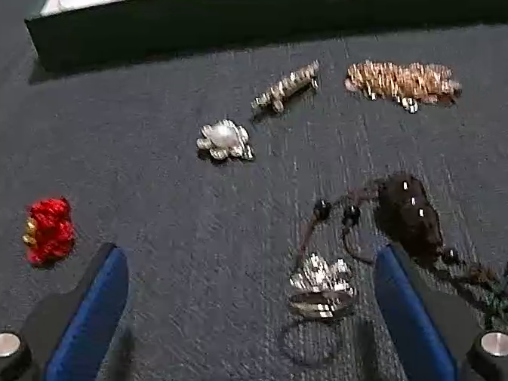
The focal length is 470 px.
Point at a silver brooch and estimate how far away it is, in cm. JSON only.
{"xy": [226, 141], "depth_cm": 18.8}
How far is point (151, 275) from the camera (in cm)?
14.8
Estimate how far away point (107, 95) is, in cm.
22.7
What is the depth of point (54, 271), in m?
0.150
